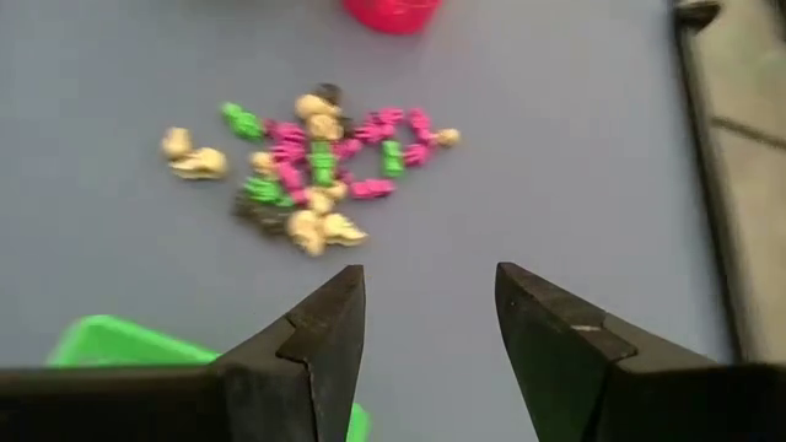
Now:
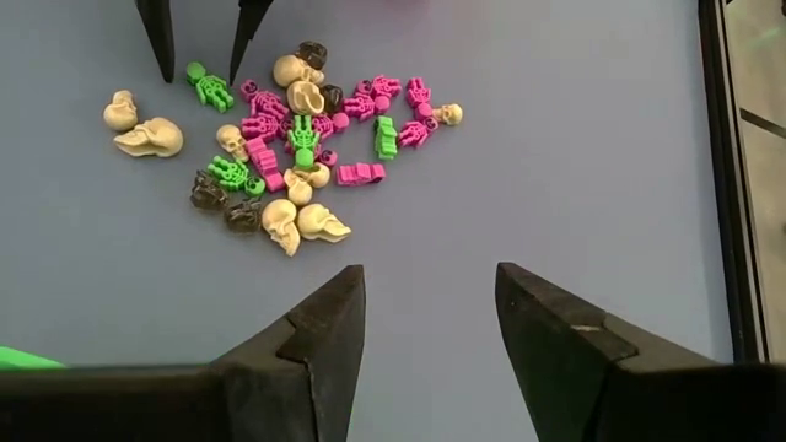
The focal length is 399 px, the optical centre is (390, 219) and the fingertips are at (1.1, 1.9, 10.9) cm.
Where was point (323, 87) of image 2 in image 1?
[337, 119]
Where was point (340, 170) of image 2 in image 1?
[354, 185]
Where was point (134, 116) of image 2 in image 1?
[185, 146]
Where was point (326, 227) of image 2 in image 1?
[342, 233]
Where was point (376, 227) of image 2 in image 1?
[388, 233]
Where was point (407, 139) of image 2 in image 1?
[411, 159]
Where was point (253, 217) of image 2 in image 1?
[282, 225]
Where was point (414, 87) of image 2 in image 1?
[415, 116]
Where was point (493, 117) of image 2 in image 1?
[486, 139]
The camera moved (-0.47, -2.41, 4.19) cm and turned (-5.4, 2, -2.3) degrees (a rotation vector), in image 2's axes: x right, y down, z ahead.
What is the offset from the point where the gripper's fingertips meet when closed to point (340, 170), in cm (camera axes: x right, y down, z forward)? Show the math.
Match in image 1: (354, 185)
Lens distortion: small
Corrected for the turn = (354, 185) rotated by (5.4, -2, 2.3) degrees = (342, 145)
Parallax in y = 145 − 170 = -25 px
Pixels from centre = 145 − 219 = -74 px
Depth = (focal length × move down − pixels from centre × move ahead) / parallax = (399 × (-2.41) − (-74) × 4.19) / (-25) = (-961.59 − (-310.06)) / (-25) = -651.53 / (-25) = 26.1 cm
Right of the camera = (x − centre x) × depth / focal length = (340 − 390) × 26.1 / 399 = -3.3 cm
Down from the camera = (y − centre y) × depth / focal length = (170 − 219) × 26.1 / 399 = -3.2 cm
From the fingertips = (right, down, depth) − fingertips = (-3.3, -3.2, 26.1) − (1.1, 1.9, 10.9) = (-4.4, -5.1, 15.2) cm
Would the fingertips close on that exact spot? no
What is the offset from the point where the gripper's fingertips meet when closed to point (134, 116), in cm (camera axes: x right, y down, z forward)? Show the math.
Match in image 1: (185, 146)
Lens distortion: small
Corrected for the turn = (185, 146) rotated by (5.4, -2, 2.3) degrees = (166, 96)
Parallax in x = 166 − 134 = 32 px
Pixels from centre = 166 − 390 = -224 px
Depth = (focal length × move right − pixels from centre × move ahead) / parallax = (399 × (-0.47) − (-224) × 4.19) / 32 = (-187.53 − (-938.56)) / 32 = 751.03 / 32 = 23.5 cm
Right of the camera ≈ -15.3 cm
Down from the camera ≈ -6.2 cm
From the fingertips = (right, down, depth) − fingertips = (-15.3, -6.2, 23.5) − (1.1, 1.9, 10.9) = (-16.4, -8.1, 12.6) cm
Would the fingertips close on that exact spot? no
